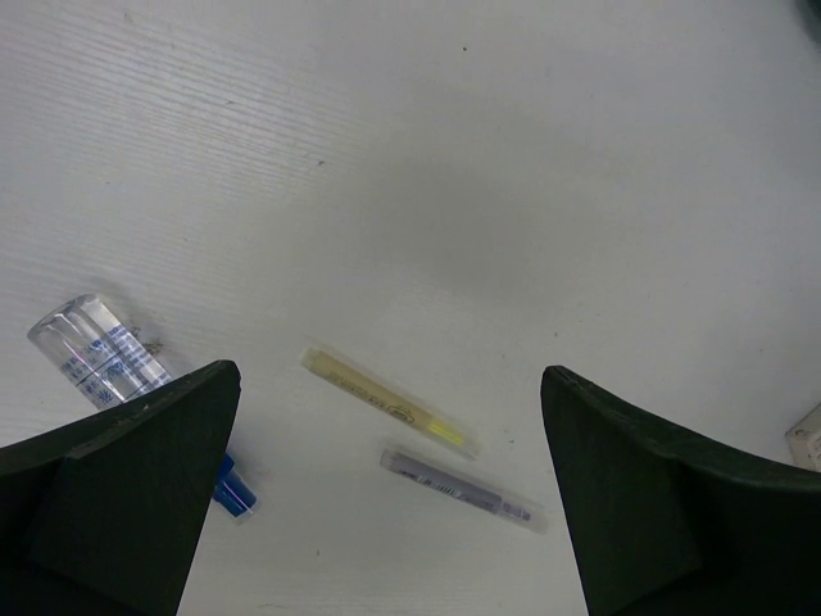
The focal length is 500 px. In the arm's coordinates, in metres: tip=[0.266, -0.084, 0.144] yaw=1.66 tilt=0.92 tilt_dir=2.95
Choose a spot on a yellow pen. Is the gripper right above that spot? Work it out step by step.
Yellow pen: at (323, 365)
Where the gripper would land: (314, 343)
Offset right in the image ≈ 0.005 m
Offset up in the image ≈ -0.012 m
Image right, in the arm's axes = (cos(yaw), sin(yaw)) = (cos(1.66), sin(1.66)) = (-0.089, 0.996)
Image up, in the arm's axes = (-sin(yaw), cos(yaw)) = (-0.996, -0.089)
Move = offset right × image right + offset up × image up = 0.005 × (-0.089, 0.996) + (-0.012) × (-0.996, -0.089) = (0.012, 0.006) m
Goal = tip + move = (0.266, -0.084) + (0.012, 0.006) = (0.278, -0.078) m
Length of the move = √(0.012² + 0.006²) = 0.013 m
Lined up (within 0.02 m)? 0.013 < 0.02, so yes
